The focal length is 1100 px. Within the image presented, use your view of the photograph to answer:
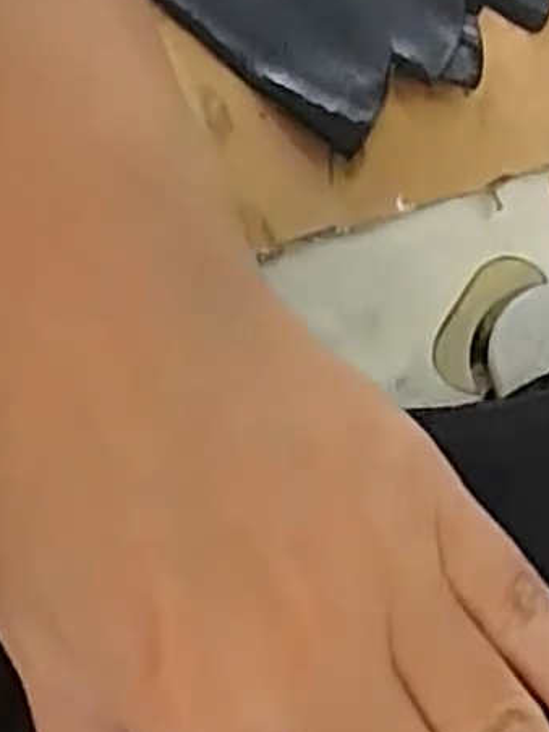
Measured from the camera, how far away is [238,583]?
16.9cm

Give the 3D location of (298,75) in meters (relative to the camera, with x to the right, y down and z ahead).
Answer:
(0.007, -0.079, 0.293)

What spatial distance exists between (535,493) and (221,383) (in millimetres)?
60

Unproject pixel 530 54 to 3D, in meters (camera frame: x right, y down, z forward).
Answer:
(0.072, -0.087, 0.303)

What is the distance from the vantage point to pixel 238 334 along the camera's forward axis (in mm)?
180

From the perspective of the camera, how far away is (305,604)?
0.558 ft

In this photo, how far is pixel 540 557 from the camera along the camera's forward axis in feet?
0.622

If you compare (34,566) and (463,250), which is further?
(463,250)

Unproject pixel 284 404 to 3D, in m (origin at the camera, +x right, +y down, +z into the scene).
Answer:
(0.002, 0.006, 0.180)

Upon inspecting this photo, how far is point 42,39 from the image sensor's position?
189 mm

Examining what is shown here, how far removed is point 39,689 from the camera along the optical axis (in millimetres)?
193

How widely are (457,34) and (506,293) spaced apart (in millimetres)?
74

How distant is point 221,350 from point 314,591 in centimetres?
4.1

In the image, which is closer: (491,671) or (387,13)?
(491,671)

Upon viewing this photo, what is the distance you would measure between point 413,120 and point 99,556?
16.5 centimetres

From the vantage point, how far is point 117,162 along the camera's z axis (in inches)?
7.04

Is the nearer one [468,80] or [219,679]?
[219,679]

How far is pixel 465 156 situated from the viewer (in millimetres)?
289

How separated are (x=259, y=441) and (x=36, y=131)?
0.211 ft

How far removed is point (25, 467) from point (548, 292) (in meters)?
0.151

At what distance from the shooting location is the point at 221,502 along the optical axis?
0.567 feet
